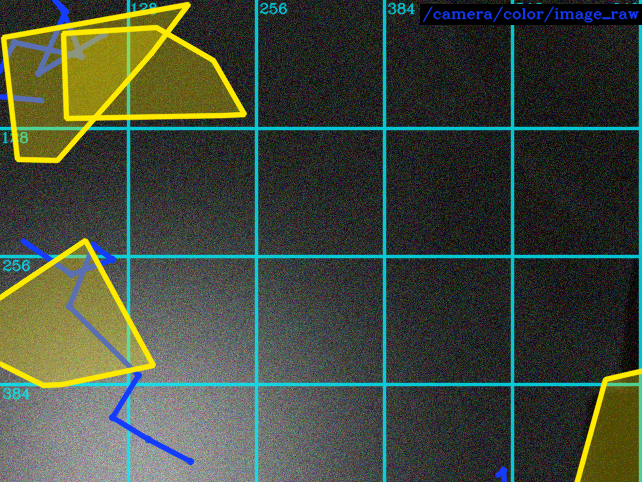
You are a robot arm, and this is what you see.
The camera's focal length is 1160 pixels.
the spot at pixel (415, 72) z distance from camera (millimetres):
244
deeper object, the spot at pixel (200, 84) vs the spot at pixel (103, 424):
spot at pixel (103, 424)
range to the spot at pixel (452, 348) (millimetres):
268
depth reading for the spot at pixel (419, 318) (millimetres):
268
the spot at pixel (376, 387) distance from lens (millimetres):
280
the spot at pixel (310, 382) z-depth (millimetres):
285
